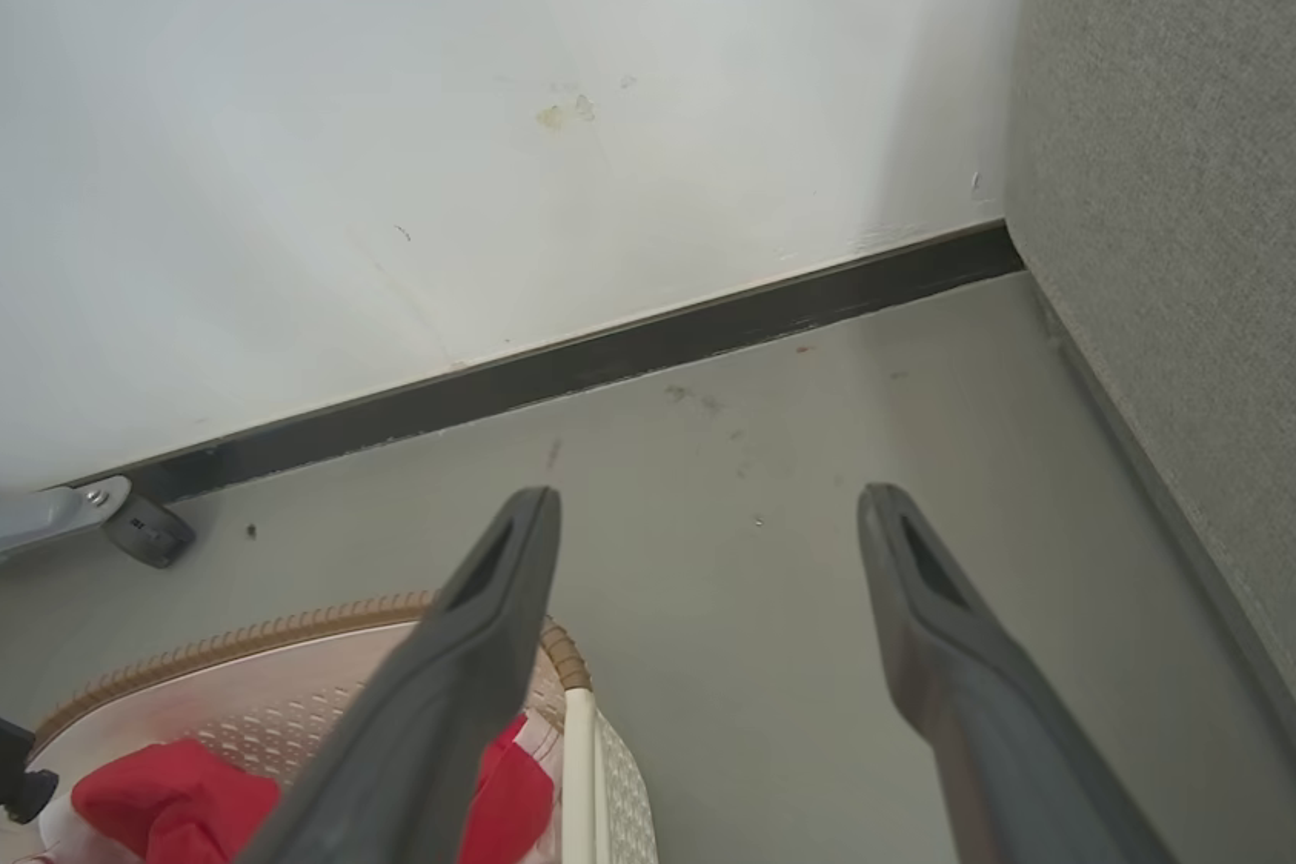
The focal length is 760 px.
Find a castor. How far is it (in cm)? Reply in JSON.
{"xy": [149, 531], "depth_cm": 59.5}
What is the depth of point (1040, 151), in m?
0.370
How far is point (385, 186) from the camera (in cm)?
46.9
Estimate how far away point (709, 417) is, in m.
0.566
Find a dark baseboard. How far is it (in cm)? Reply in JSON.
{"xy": [614, 352], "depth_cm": 59.0}
